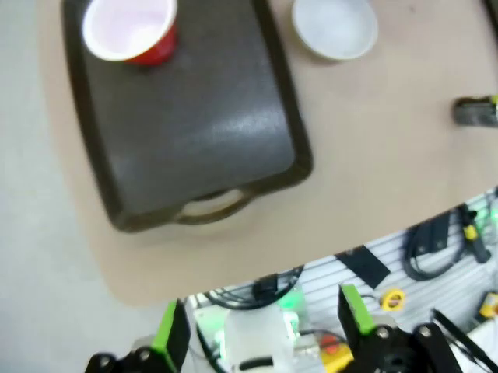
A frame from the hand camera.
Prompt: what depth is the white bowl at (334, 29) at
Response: about 34 centimetres

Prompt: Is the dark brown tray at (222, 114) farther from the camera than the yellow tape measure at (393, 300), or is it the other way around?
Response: the yellow tape measure

